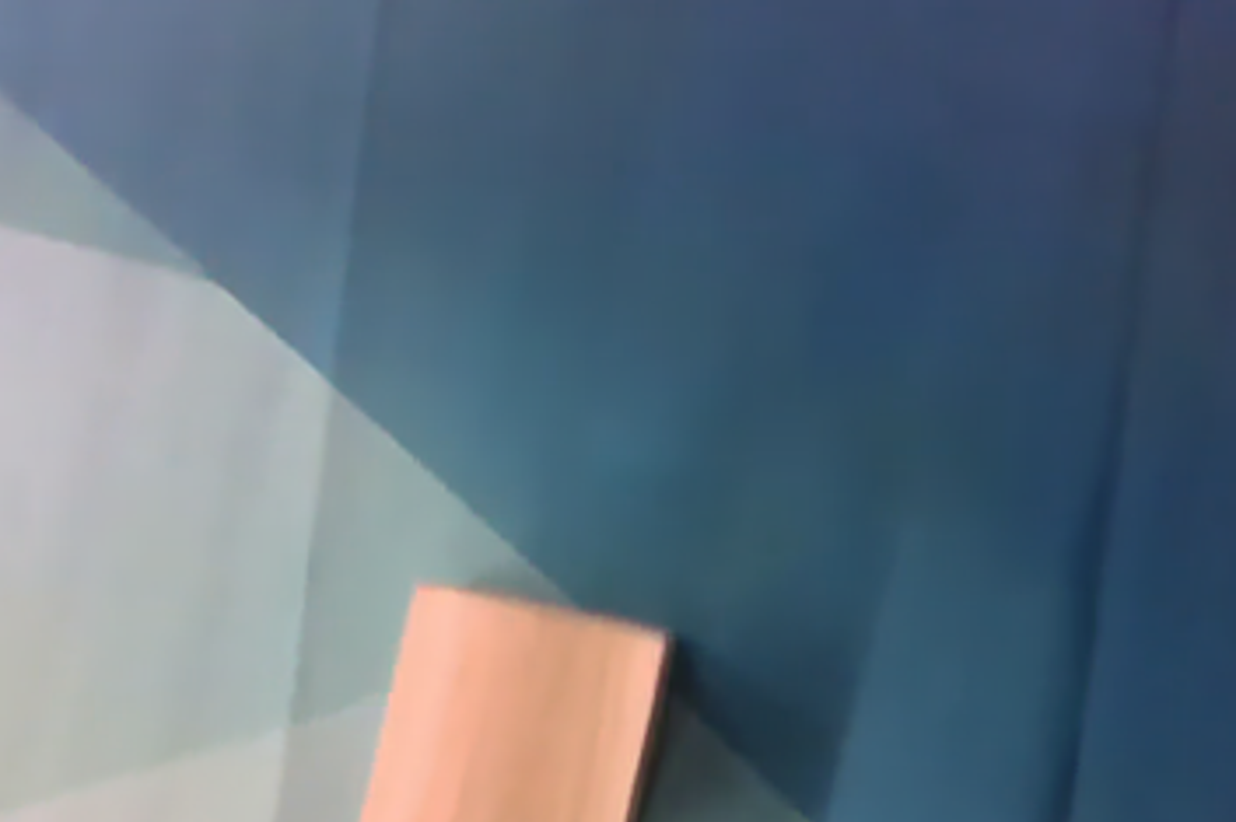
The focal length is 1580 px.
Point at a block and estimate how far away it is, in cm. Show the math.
Position in the image: (523, 697)
Edges: (385, 712), (641, 769)
Size in the image = √((641 - 385)² + (769 - 712)²) = 262 px
True size ≈ 5.8 cm
Distance = focal length · true size / size in the image = 1580 · 5.8 / 262 = 35.0 cm
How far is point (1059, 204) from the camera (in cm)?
41.2
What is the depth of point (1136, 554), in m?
0.410
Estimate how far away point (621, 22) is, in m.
0.412
